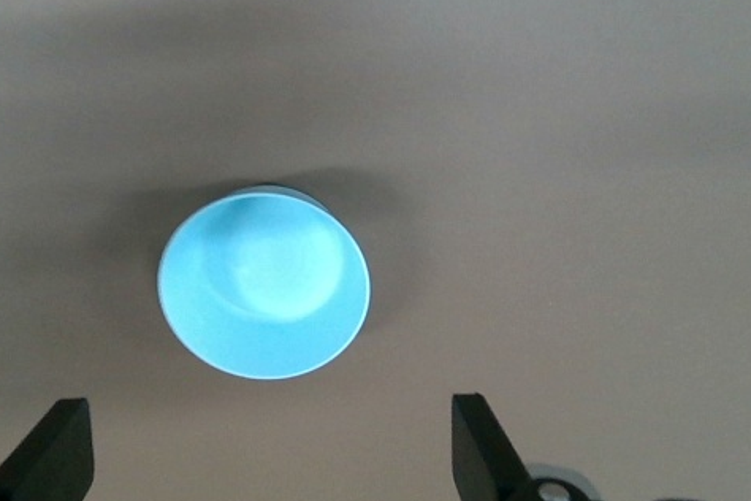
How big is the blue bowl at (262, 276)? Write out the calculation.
Real size ~ 12.0 cm
Opposite edges: (193, 215), (333, 356)
Size in the image = sqrt((333 - 193)**2 + (356 - 215)**2) = 199 px
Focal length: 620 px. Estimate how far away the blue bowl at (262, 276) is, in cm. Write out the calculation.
Depth = focal length * real size / size in the image = 620 * 12.0 / 199 = 37.4 cm
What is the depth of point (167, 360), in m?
0.424
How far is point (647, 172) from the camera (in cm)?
37.1
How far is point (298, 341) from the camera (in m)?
0.389
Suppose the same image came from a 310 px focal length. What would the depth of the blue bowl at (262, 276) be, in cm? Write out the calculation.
Depth = focal length * real size / size in the image = 310 * 12.0 / 199 = 18.7 cm
